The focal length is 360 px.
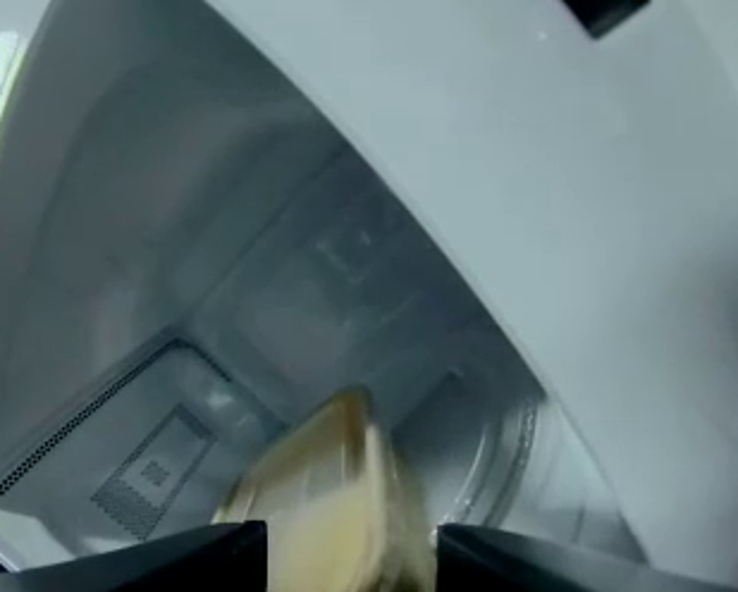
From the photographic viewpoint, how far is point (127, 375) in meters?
0.269

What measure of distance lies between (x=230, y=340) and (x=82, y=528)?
9.08 inches

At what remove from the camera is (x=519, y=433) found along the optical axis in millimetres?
149

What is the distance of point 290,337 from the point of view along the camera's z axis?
0.358 meters

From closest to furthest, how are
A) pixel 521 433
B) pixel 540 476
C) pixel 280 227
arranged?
pixel 540 476 < pixel 521 433 < pixel 280 227

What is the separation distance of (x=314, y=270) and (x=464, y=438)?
0.693 ft

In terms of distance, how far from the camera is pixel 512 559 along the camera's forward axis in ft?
0.207

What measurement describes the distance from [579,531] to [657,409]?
0.277 feet

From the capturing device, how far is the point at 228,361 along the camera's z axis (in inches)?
14.57

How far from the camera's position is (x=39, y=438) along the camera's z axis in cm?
17.5

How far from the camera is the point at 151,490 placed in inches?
9.65

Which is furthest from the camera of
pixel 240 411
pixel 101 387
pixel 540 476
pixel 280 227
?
pixel 240 411

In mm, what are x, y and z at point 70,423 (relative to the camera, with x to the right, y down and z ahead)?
(-219, 87, 202)

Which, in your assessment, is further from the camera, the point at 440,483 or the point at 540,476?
the point at 440,483

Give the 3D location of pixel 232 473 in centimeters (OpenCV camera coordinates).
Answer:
(-13.3, 17.2, 30.9)

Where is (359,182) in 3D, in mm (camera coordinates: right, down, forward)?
(-7, -93, 294)

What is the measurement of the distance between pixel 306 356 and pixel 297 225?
13.2 centimetres

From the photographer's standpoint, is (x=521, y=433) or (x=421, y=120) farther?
(x=521, y=433)

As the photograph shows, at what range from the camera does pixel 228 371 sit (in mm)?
369

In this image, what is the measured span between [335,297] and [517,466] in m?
0.230

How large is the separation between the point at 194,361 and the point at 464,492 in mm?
308

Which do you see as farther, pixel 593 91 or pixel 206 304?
pixel 206 304

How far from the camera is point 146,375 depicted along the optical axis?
29.2 centimetres
